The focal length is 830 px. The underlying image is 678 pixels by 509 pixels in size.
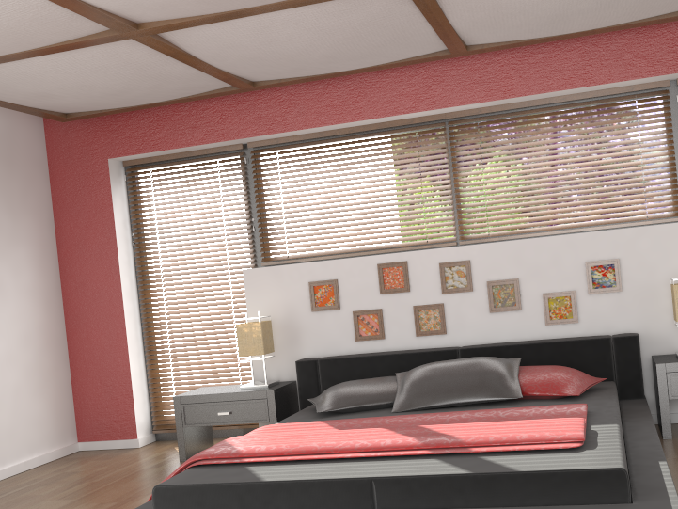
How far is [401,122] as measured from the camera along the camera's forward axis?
5665 mm

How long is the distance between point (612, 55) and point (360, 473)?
3252mm

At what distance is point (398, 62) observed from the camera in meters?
5.21

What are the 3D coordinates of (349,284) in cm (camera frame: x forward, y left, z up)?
(551, -7, -20)

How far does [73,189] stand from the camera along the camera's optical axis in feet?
20.5

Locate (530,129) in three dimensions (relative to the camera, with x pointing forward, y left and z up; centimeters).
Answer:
(541, -125, 81)

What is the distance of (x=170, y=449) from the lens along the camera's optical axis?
5.88 m

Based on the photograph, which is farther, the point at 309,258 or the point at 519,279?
the point at 309,258

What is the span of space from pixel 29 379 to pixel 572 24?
4.21m

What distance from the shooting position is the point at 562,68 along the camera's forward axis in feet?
17.0

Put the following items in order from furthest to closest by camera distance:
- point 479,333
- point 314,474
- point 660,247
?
point 479,333, point 660,247, point 314,474

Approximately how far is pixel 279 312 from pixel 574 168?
7.12ft

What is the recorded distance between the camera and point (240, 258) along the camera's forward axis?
604 centimetres

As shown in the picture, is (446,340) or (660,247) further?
(446,340)

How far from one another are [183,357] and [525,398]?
2.77 m

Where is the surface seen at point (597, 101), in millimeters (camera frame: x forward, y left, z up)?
(5307, -1656, 982)

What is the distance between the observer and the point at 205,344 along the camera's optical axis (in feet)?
20.1

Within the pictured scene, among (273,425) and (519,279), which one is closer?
(273,425)

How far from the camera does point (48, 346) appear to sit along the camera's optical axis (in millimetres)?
6062

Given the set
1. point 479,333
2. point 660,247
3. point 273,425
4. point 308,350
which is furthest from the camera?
point 308,350

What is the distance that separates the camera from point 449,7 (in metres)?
4.24

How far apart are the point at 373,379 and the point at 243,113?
2.14 metres

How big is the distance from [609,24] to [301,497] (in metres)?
3.25
